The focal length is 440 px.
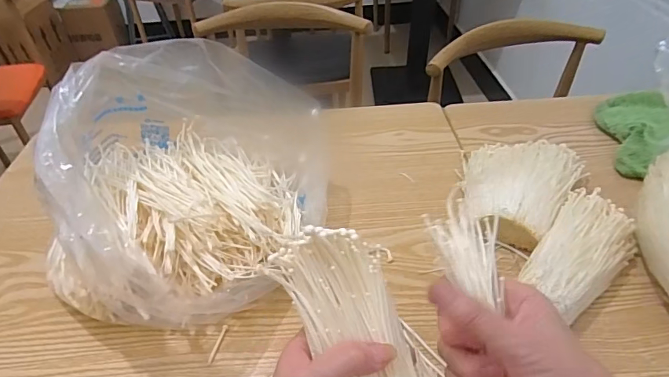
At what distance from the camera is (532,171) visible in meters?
0.453

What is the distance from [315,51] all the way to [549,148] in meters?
1.475

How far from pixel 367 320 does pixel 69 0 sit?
251.2 centimetres

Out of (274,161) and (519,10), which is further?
(519,10)

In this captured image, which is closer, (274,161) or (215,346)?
(215,346)

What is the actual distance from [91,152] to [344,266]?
31.8 centimetres

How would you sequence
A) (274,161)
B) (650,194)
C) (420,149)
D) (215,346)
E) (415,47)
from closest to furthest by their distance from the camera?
(215,346) → (650,194) → (274,161) → (420,149) → (415,47)

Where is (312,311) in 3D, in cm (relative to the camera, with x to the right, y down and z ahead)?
(-1.4, 7.8, 28.0)

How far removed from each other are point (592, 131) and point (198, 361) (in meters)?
0.542

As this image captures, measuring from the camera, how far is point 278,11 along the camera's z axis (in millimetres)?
1030

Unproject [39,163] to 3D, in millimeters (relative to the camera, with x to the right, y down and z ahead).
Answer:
(-210, -18, 309)

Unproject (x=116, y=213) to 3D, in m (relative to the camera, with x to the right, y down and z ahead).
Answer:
(-0.189, 0.022, 0.377)

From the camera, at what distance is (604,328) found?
37.3 cm

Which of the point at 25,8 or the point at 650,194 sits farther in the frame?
the point at 25,8

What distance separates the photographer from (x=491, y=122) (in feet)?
2.005

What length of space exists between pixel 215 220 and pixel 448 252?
0.197 meters

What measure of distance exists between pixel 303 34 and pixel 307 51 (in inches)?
2.71

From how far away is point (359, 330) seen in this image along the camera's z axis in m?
0.280

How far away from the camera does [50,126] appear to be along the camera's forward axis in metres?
0.328

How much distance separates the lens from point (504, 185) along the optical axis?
447 mm

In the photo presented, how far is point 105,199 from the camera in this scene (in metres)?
0.387

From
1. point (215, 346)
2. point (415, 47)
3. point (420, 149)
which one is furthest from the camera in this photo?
point (415, 47)

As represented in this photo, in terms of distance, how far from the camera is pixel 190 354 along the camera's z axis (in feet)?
1.192
